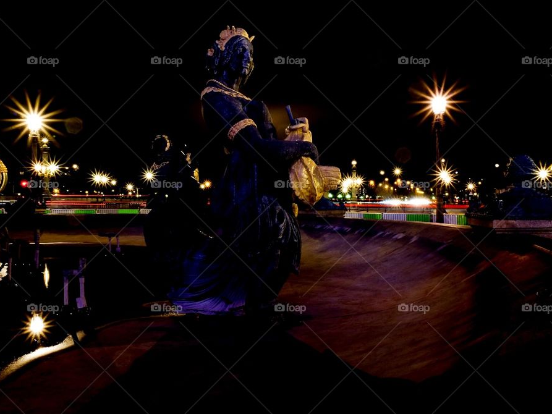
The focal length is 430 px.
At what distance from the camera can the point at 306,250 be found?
11.1m

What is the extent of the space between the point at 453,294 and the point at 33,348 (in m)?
3.96

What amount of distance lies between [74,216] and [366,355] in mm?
24551

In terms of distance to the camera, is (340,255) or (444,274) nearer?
(444,274)

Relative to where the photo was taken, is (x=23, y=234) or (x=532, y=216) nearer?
(x=532, y=216)

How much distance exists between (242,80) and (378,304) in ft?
9.50

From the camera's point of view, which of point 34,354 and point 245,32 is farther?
point 245,32

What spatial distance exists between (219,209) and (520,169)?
5769mm

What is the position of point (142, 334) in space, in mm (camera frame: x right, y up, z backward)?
(-1199, -1147, -3889)

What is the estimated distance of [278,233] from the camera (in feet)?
14.3

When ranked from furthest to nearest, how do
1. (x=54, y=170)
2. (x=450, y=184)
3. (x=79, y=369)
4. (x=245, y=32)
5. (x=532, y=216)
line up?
1. (x=450, y=184)
2. (x=54, y=170)
3. (x=532, y=216)
4. (x=245, y=32)
5. (x=79, y=369)

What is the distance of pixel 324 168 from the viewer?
431cm

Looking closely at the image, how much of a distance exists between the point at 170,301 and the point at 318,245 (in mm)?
7470

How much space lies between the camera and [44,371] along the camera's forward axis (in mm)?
3110

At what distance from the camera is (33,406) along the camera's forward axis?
256cm

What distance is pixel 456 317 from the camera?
11.4 ft

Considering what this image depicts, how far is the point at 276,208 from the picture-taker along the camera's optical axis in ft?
14.5

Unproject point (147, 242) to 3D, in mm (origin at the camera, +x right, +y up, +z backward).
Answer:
(-1649, -456, -5551)

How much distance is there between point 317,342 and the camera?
354 centimetres

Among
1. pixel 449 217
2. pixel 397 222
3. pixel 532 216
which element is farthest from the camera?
pixel 449 217

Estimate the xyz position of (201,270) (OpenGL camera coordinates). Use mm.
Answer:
(-847, -718, -4903)

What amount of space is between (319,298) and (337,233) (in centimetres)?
824

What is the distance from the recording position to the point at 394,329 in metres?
3.69
